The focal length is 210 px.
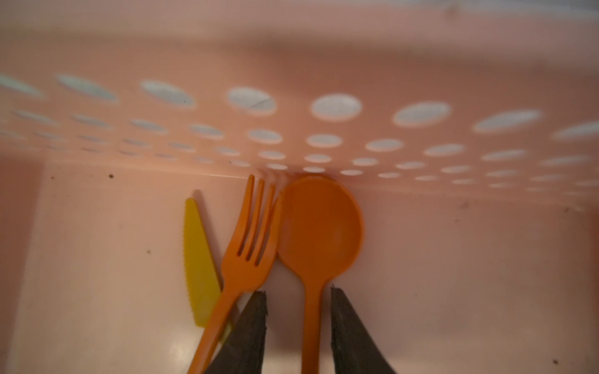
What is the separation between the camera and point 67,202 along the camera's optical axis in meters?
0.10

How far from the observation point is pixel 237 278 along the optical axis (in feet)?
0.29

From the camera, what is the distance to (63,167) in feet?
0.33

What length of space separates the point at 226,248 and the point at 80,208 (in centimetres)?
7.2

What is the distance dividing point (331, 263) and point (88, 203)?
115mm

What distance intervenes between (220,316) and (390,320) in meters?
0.07

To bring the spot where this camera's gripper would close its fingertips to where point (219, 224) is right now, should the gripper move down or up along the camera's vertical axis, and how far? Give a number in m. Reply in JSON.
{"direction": "up", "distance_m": 0.032}

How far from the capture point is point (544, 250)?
96 mm

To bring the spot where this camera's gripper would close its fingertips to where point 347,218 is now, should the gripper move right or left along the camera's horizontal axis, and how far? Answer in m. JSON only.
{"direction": "right", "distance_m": 0.022}

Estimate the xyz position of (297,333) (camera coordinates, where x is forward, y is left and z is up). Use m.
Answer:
(0.091, 0.000, -0.062)

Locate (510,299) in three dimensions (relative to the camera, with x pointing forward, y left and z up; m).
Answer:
(0.094, -0.096, -0.050)

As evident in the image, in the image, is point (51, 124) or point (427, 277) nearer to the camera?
point (51, 124)

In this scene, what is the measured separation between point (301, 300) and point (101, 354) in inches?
3.57

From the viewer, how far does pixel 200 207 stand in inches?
3.78

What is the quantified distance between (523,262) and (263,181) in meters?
0.12

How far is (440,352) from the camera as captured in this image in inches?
3.64

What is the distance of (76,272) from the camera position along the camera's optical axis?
9.6cm

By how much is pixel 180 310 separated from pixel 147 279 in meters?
0.02

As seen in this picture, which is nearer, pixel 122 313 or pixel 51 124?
pixel 51 124

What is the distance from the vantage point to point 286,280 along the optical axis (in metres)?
0.09

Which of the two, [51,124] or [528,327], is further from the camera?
[528,327]

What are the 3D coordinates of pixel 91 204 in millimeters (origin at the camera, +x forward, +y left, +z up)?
(98, 96, -10)

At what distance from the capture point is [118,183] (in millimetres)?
99

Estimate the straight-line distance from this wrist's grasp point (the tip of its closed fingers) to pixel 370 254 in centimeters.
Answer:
4.0

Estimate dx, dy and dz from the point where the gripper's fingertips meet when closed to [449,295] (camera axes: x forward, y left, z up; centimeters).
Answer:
(0.0, -7.0, 0.2)
